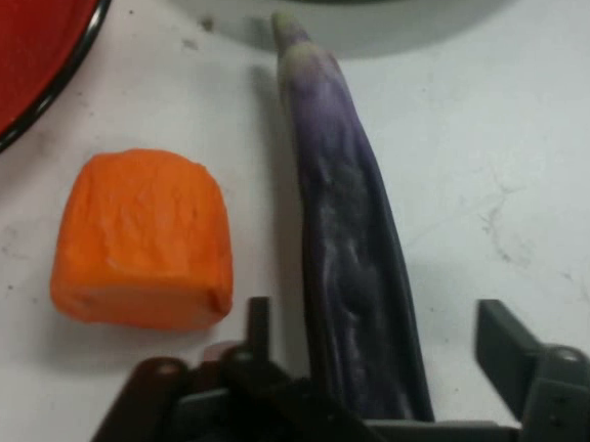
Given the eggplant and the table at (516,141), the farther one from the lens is the table.
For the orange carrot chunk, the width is 6 centimetres.
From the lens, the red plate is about 26 centimetres away.
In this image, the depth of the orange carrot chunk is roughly 19 centimetres.
